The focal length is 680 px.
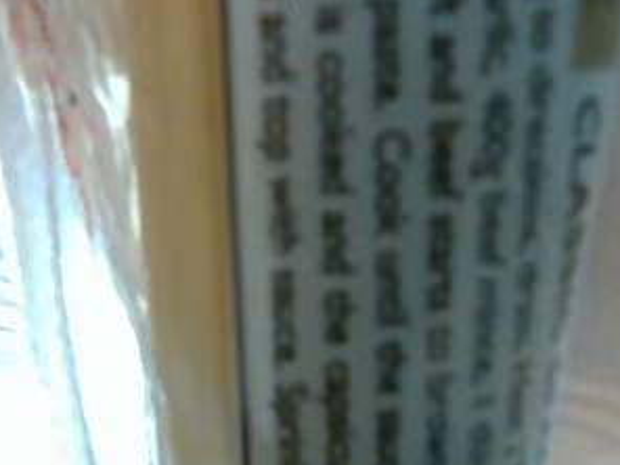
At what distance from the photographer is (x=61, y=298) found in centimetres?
19.6

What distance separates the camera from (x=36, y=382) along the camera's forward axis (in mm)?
203

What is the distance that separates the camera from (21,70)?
7.04 inches

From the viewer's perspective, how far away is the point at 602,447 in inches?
9.38

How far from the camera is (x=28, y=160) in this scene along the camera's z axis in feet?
0.606

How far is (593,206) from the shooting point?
8.38 inches

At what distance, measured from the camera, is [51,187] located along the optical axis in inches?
7.35

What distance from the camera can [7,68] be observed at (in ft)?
0.585

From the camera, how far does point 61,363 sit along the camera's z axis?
0.202 m
